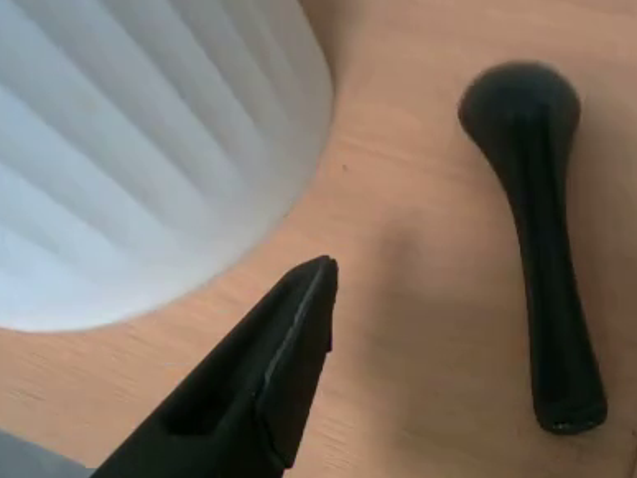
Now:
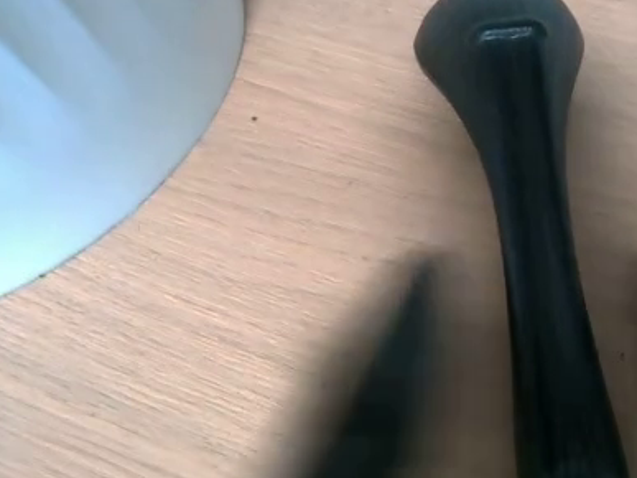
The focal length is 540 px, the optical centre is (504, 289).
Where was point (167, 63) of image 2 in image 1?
[290, 134]
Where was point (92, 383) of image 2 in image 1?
hidden
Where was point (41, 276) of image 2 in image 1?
[208, 282]
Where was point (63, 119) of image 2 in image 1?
[233, 179]
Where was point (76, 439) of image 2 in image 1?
hidden
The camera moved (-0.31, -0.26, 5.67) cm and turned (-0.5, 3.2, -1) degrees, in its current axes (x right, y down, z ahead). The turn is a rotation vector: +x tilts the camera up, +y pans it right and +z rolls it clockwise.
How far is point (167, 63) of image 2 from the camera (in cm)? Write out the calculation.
In image 1: (290, 134)
Lens distortion: small
Corrected for the turn = (290, 134) rotated by (0.5, -3.2, 1) degrees = (257, 121)
Shift in x = 257 - 167 = 90 px
Pixels from centre = 257 - 504 = -247 px
Depth = (focal length · move right - pixels from centre · move ahead) / shift = (540 · (-0.31) - (-247) · 5.67) / 90 = (-167.4 - (-1400.49)) / 90 = 1233.09 / 90 = 13.7 cm
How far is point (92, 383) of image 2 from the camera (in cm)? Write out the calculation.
In image 1: hidden, so can't triangulate
Depth ≈ 13.2 cm
